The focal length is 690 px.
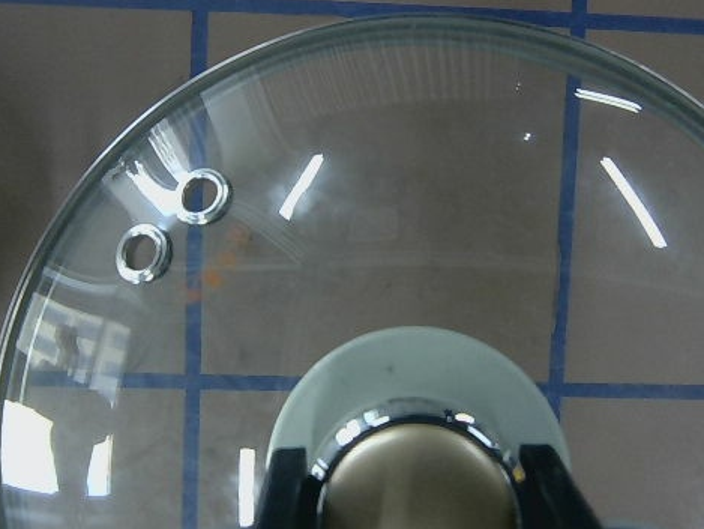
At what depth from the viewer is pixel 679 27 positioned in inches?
16.97

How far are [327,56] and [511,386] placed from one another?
10.8 cm

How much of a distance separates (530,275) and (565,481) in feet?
0.954

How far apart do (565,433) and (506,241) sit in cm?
15.0

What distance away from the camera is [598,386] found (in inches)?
18.23

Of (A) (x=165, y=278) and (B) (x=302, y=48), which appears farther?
(A) (x=165, y=278)

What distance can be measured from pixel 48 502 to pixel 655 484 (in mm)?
400

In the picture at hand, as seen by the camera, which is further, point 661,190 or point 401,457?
point 661,190

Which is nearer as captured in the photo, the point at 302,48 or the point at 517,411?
the point at 517,411

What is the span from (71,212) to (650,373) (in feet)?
1.291

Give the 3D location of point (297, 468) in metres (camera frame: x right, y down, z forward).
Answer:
(-0.011, 0.042, 0.146)

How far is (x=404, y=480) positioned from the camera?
14.0 centimetres

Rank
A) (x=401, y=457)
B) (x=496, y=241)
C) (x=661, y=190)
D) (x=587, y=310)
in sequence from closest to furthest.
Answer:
(x=401, y=457) → (x=661, y=190) → (x=496, y=241) → (x=587, y=310)

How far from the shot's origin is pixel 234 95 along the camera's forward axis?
205 millimetres

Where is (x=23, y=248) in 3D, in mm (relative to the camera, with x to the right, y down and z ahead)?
(-206, -10, 438)

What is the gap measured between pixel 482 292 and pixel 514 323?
0.038 m

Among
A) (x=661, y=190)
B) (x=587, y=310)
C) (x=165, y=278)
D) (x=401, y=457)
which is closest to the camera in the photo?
(x=401, y=457)

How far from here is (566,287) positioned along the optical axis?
1.447 ft

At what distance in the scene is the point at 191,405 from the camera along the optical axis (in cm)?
41.3

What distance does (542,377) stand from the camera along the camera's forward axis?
45.9cm

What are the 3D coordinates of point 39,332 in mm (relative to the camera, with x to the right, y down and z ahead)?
(-90, 20, 204)

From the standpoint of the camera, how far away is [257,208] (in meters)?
0.239

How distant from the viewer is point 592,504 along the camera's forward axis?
0.474 m
